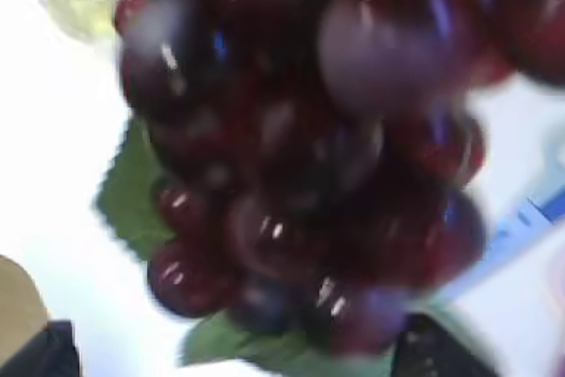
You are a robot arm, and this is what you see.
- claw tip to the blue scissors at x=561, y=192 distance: 29.8 cm
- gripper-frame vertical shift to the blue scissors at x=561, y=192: 8.2 cm down
